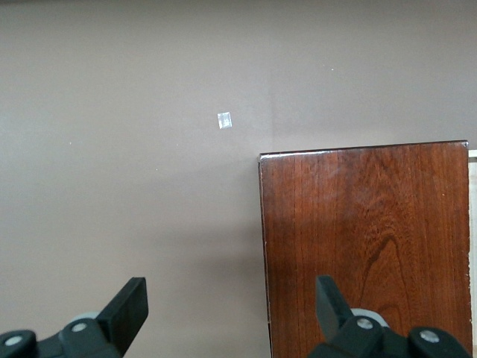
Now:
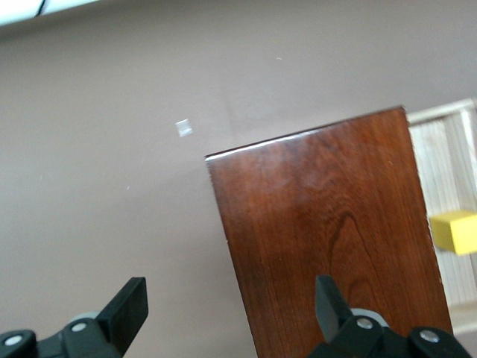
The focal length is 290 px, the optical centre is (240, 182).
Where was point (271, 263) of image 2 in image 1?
[305, 273]
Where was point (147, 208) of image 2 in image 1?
[172, 193]
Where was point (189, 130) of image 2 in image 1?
[229, 123]
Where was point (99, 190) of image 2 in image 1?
[127, 166]
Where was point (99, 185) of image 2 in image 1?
[128, 161]
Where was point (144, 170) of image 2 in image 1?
[176, 155]
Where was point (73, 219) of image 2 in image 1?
[94, 191]
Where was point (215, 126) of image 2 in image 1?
[256, 124]
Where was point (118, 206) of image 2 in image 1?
[142, 186]
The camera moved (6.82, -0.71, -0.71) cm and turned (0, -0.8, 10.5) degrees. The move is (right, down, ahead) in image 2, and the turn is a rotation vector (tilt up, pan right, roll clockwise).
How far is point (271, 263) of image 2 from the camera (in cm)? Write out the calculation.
Match in image 1: (305, 273)
Lens distortion: small
Corrected for the turn = (305, 273) rotated by (0, 0.8, -10.5) degrees = (325, 260)
Disparity in x = 325 - 271 = 54 px
Pixels from centre = 325 - 240 = 85 px
Depth = (focal length · move right - pixels from centre · move ahead) / disparity = (290 · 6.82 - 85 · (-0.71)) / 54 = (1977.8 - (-60.35)) / 54 = 2038.15 / 54 = 37.7 cm
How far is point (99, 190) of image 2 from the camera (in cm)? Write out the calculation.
Match in image 1: (127, 166)
Lens distortion: small
Corrected for the turn = (127, 166) rotated by (0, 0.8, -10.5) degrees = (131, 186)
Disparity in x = 131 - 99 = 32 px
Pixels from centre = 131 - 240 = -109 px
Depth = (focal length · move right - pixels from centre · move ahead) / disparity = (290 · 6.82 - (-109) · (-0.71)) / 32 = (1977.8 - 77.39) / 32 = 1900.41 / 32 = 59.4 cm
